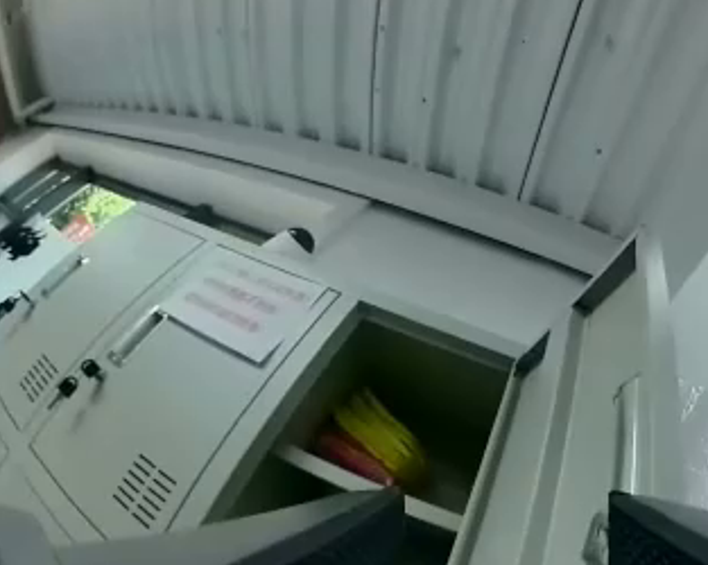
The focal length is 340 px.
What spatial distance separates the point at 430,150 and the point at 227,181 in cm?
101.5

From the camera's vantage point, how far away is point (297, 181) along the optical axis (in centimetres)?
169.5

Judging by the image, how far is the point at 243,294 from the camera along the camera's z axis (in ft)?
1.791

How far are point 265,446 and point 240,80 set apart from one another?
197.7 cm

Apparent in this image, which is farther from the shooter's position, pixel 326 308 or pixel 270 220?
pixel 270 220

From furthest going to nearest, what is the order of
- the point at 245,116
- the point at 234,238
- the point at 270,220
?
the point at 245,116 → the point at 270,220 → the point at 234,238

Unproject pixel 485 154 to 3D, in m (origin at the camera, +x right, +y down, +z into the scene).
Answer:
(0.508, -0.550, 1.335)

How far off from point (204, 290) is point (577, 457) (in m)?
0.547

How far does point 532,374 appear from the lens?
1.206 feet

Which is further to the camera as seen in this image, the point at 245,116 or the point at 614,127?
the point at 245,116

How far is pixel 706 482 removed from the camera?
0.270 meters

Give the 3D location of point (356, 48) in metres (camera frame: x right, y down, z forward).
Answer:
(-0.057, -0.976, 1.383)

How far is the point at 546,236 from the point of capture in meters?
1.189

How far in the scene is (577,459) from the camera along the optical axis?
0.178m

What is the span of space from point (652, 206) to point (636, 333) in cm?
125.8

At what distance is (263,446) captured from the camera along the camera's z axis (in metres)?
0.393

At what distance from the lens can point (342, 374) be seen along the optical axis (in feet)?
1.868
